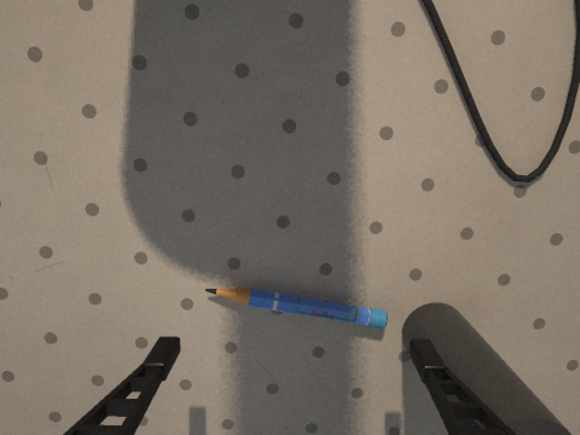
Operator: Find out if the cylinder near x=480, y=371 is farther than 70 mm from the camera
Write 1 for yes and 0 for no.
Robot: 1
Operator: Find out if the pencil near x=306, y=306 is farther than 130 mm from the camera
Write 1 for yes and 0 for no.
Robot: 1
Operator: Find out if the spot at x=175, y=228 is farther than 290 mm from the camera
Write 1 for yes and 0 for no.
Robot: 0
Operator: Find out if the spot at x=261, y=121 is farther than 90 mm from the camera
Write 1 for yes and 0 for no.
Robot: 1
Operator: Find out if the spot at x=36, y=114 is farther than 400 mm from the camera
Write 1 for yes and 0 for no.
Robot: 0
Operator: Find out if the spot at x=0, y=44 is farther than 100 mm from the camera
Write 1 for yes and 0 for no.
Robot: 1
